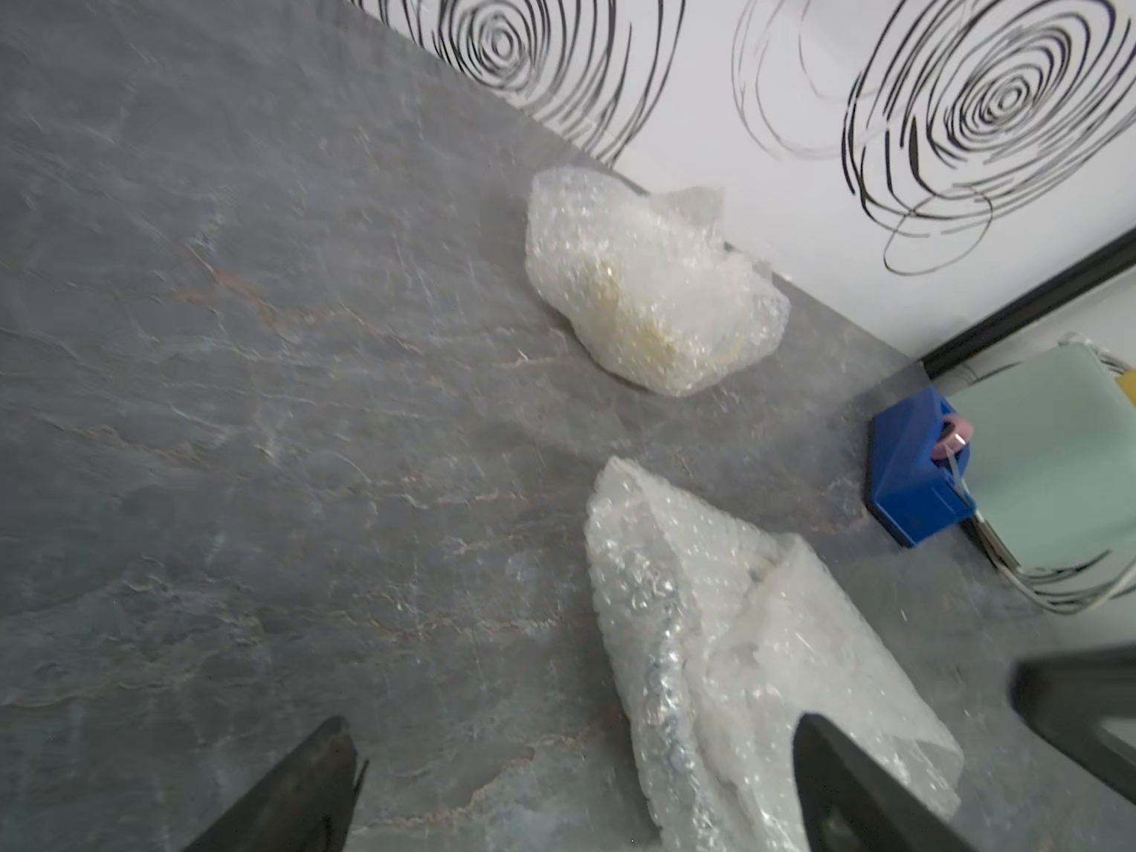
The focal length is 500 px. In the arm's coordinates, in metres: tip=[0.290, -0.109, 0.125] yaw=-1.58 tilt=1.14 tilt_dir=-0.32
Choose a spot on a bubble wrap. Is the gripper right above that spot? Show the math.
Bubble wrap: at (743, 644)
Going straight down, the gripper lands at: (389, 756)
Error right in the image ≈ 0.117 m
Error up in the image ≈ 0.036 m
Image right, in the arm's axes = (cos(yaw), sin(yaw)) = (cos(-1.58), sin(-1.58)) = (-0.009, -1.000)
Image up, in the arm's axes = (-sin(yaw), cos(yaw)) = (1.000, -0.009)
Move = error right × image right + error up × image up = 0.117 × (-0.009, -1.000) + 0.036 × (1.000, -0.009) = (0.035, -0.117) m
Goal = tip + move = (0.290, -0.109) + (0.035, -0.117) = (0.325, -0.226) m
Distance to move = √(0.035² + (-0.117)²) = 0.122 m
Lined up (within 0.02 m)? 0.122 ≥ 0.02, so no
